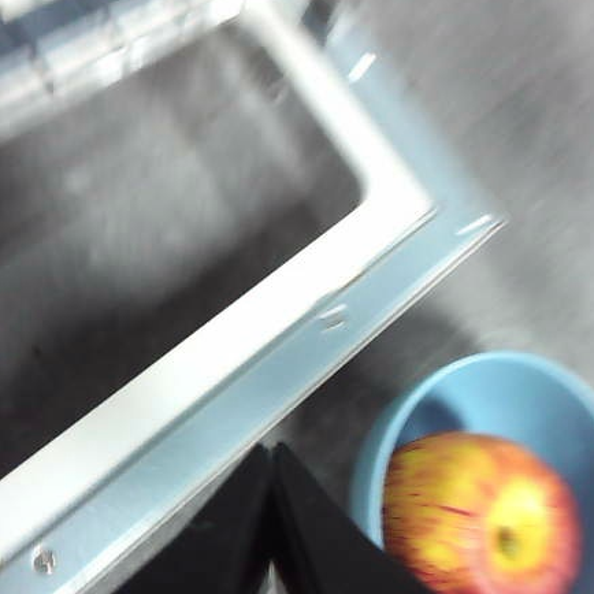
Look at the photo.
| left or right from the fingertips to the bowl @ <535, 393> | Right. |
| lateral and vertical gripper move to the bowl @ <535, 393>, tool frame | Right by 10.9 cm, down by 5.3 cm. |
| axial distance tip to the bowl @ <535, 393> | 12.7 cm. |
